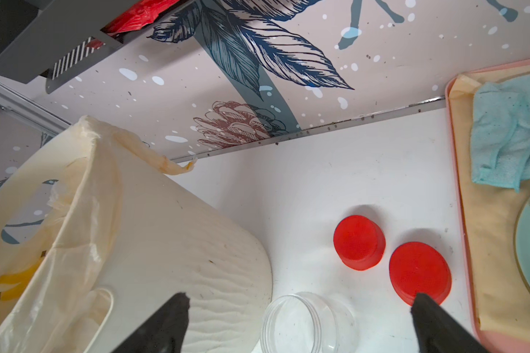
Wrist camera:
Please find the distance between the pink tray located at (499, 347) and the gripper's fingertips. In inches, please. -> 11.3 inches.
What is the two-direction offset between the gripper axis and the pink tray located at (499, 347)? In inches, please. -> 8.1 inches to the right, 7.1 inches down.
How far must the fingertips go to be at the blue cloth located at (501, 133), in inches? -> 14.7 inches.
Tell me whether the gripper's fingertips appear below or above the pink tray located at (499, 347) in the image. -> Above.
